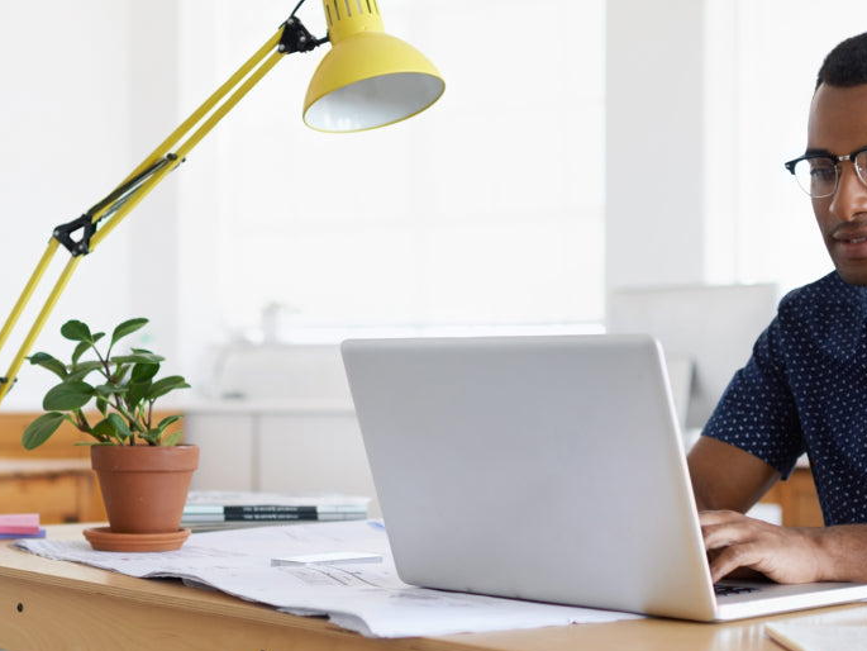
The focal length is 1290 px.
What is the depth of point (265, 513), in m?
1.688
